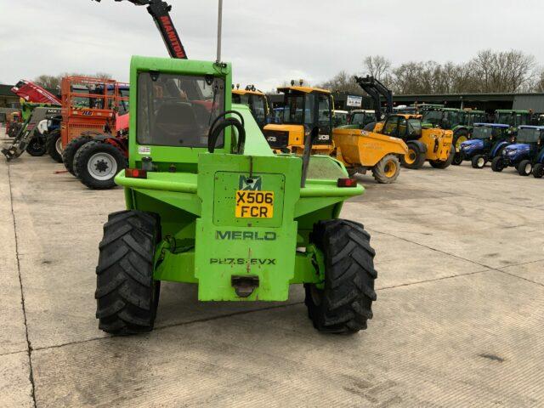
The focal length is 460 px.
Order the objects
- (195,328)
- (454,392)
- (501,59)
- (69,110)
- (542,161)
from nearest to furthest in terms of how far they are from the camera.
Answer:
(454,392) → (195,328) → (69,110) → (542,161) → (501,59)

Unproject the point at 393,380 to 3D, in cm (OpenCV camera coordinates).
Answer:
(84, 122, 320)

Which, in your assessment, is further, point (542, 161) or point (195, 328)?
point (542, 161)

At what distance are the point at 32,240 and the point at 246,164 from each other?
423cm

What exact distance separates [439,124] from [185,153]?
1941cm

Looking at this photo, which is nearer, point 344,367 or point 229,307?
point 344,367

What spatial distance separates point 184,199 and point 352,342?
175 cm

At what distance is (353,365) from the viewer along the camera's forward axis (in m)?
3.38

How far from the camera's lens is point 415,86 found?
69.2 metres

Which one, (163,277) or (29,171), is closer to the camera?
(163,277)

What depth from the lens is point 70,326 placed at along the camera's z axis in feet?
12.2

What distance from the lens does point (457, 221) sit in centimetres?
886

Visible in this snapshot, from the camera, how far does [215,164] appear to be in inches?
126

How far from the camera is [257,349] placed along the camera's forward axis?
11.5 feet

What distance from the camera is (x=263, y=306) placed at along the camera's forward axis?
14.1ft

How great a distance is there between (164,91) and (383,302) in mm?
2915

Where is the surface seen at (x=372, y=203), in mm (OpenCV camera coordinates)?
(2228, -9, 10258)

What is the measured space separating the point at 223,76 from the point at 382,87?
13734mm

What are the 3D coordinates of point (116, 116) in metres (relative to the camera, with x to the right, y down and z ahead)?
(-4.10, -2.33, 12.26)

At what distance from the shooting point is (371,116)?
82.7 feet

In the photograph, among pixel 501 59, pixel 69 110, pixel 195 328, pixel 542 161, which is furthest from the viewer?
pixel 501 59

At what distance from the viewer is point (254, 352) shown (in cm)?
347

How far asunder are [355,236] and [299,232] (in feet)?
2.85
